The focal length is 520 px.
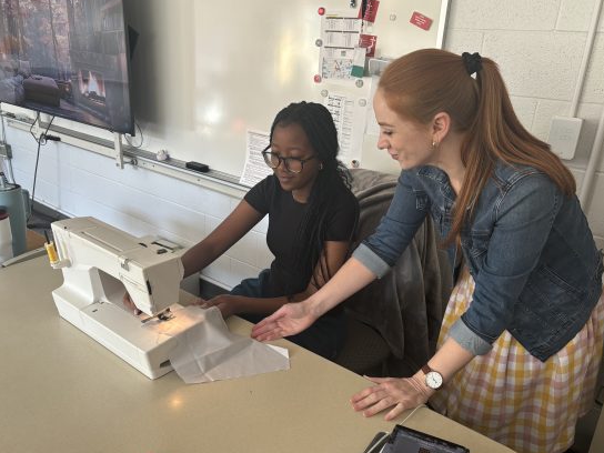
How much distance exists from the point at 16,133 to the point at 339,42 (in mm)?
2855

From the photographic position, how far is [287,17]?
2064 millimetres

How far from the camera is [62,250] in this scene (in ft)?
4.04

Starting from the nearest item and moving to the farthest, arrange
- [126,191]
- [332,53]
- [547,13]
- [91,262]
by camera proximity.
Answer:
[91,262], [547,13], [332,53], [126,191]

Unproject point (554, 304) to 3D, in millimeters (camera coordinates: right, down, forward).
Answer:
(581, 180, 1171)

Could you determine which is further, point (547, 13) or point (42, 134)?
point (42, 134)

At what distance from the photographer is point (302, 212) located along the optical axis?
1572mm

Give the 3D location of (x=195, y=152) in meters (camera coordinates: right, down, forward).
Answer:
(-0.53, -0.37, 2.62)

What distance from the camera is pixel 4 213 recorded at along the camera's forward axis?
1.54 meters

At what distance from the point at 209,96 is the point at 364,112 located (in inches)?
33.8

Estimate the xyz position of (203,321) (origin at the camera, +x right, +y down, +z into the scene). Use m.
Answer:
(-0.22, 0.21, 1.16)

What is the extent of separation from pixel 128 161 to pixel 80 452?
228 cm

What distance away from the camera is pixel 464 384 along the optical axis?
1333 millimetres

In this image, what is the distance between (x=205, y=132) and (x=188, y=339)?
5.22 feet

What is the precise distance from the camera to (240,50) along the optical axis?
2.26 m

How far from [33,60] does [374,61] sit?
2218 mm

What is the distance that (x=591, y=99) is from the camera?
148cm

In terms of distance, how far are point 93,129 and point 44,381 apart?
7.92 ft

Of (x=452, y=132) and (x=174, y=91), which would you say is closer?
(x=452, y=132)

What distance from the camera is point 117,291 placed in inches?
47.8

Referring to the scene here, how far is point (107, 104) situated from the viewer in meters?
2.71

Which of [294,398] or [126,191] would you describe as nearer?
[294,398]

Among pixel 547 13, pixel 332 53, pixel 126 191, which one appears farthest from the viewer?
pixel 126 191
